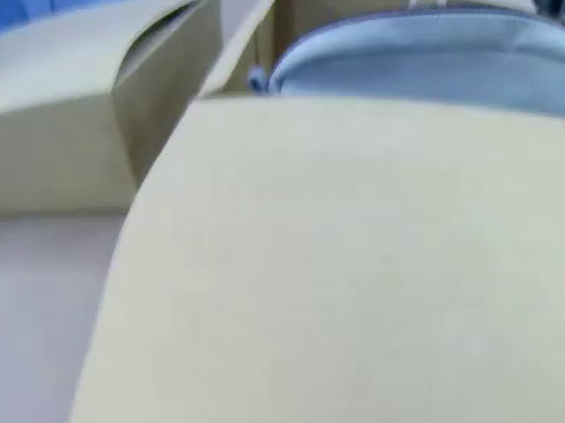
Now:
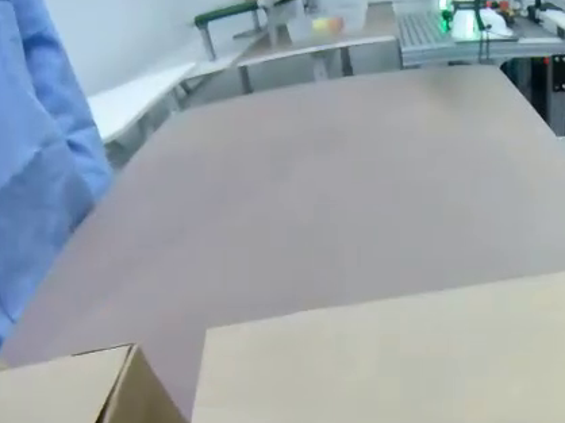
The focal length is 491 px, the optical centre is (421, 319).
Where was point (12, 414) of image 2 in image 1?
[127, 5]
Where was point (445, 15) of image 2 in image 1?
out of view
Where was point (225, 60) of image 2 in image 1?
out of view
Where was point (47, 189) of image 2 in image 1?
out of view
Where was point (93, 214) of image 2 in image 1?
out of view
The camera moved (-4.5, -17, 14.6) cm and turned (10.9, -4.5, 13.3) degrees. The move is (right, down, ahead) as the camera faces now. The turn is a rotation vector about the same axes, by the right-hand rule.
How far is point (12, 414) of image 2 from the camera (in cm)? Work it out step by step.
In image 1: (127, 5)
Lens distortion: too large to triangulate
Depth ≈ 17.1 cm
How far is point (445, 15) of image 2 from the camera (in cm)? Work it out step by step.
In image 1: out of view, so can't triangulate
Depth ≈ 172.7 cm
